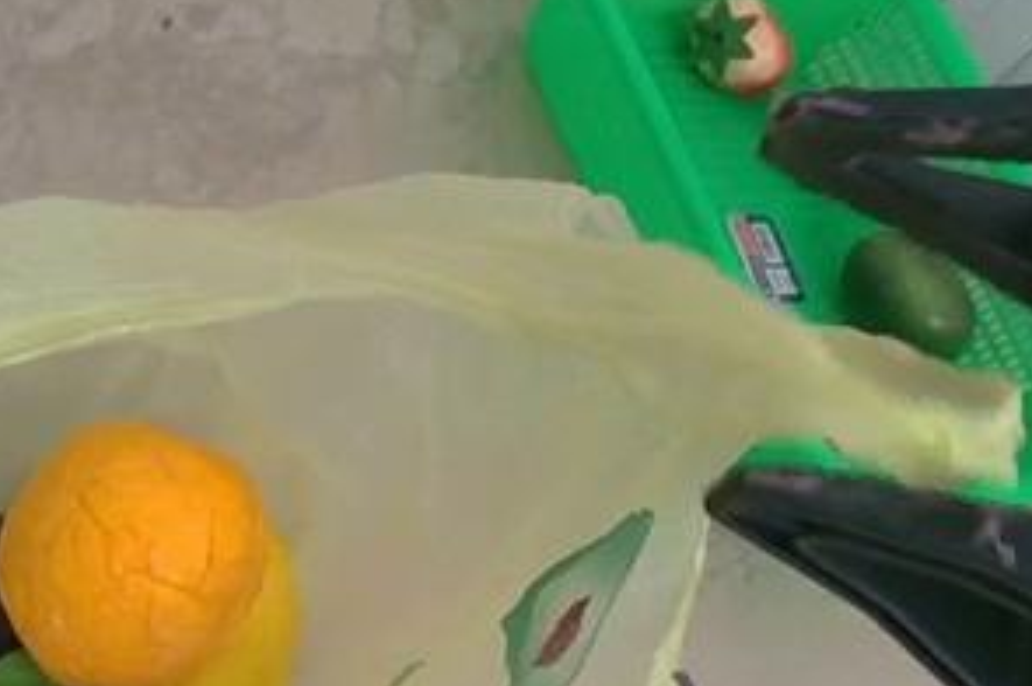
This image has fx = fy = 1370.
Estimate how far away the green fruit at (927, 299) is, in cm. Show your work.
True size: about 7.3 cm
Edge pixels: (843, 268), (974, 316)
Size in the image = sqrt((974 - 843)^2 + (316 - 268)^2) = 140 px
Depth = focal length * true size / size in the image = 1370 * 7.3 / 140 = 71.4 cm
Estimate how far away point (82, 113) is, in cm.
54.7
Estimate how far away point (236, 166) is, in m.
0.58
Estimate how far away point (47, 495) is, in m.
0.36
